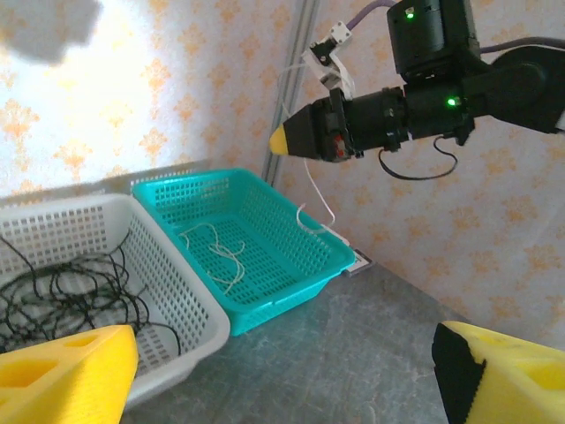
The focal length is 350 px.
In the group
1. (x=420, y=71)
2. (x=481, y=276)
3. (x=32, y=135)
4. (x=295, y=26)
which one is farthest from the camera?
(x=295, y=26)

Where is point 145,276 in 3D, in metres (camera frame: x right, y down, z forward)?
(-0.208, 0.099, 0.541)

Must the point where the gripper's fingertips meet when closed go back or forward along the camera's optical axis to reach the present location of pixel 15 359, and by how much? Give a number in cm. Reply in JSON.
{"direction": "back", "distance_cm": 2.0}

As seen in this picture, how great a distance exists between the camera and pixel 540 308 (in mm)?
631

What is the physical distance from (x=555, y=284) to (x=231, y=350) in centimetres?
57.1

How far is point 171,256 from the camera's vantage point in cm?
49.0

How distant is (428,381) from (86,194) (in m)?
0.65

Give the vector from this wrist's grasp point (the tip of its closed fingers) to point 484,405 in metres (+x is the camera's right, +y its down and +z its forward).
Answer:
(0.041, 0.005, -0.023)

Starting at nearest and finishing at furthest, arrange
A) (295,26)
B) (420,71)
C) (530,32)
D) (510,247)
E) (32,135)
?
(420,71) < (32,135) < (530,32) < (510,247) < (295,26)

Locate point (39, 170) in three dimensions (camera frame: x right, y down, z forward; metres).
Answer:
(-0.374, -0.066, 0.539)

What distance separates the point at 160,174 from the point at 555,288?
30.36 inches

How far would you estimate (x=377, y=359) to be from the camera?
0.54 meters

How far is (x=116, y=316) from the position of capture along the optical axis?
1.622ft

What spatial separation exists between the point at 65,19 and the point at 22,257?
1.130ft

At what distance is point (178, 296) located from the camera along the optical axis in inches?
18.72

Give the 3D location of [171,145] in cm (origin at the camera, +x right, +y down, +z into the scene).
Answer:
(-21.6, -13.7, 70.1)

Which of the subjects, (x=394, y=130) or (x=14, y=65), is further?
(x=14, y=65)

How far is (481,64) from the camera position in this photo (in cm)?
29.6

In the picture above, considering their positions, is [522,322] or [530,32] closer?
[530,32]

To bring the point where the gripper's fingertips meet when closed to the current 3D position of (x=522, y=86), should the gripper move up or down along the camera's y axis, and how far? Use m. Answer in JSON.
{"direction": "up", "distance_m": 0.133}

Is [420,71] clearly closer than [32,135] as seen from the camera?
Yes

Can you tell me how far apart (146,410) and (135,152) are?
0.44 metres

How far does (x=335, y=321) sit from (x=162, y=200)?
1.275 ft

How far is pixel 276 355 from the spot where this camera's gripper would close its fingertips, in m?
0.45

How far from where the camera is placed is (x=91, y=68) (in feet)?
1.72

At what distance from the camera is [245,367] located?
482 millimetres

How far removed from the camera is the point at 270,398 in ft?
1.48
